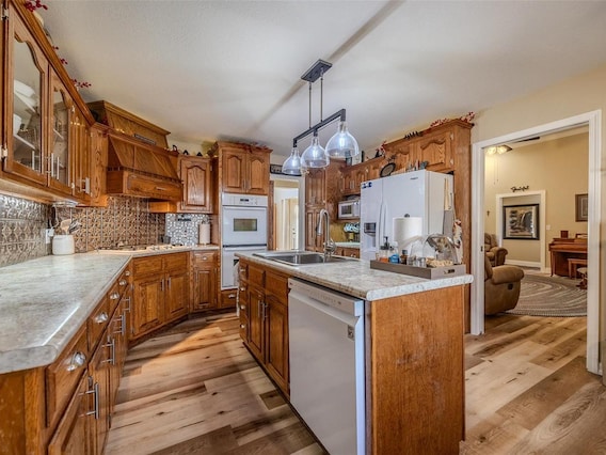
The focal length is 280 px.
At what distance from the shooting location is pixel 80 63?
2092mm

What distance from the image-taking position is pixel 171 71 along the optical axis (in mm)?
2249

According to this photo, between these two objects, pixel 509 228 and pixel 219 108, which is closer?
pixel 219 108

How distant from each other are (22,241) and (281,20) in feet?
7.84

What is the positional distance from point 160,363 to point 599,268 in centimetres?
369

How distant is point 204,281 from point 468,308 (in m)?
3.18

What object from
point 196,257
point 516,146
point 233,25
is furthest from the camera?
point 516,146

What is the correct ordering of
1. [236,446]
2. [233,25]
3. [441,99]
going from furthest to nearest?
[441,99] > [233,25] > [236,446]

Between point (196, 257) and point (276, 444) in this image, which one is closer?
point (276, 444)

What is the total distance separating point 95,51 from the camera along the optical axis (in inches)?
77.3

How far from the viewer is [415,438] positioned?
1.28m

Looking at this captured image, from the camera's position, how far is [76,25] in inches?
66.9

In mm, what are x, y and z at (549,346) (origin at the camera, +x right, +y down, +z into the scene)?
(2382, 1153, 2800)

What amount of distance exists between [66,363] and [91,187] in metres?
2.28

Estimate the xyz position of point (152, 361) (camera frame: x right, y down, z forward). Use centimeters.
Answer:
(-133, 118, 236)

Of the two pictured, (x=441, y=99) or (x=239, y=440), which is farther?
(x=441, y=99)

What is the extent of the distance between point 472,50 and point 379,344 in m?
2.20

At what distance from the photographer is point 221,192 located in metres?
3.80

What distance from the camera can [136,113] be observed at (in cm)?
310

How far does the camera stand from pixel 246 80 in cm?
242

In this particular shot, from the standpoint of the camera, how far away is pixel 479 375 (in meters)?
2.27

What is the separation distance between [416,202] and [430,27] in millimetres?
1636

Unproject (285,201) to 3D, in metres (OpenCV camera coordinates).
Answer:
(-0.50, -0.71, 7.48)
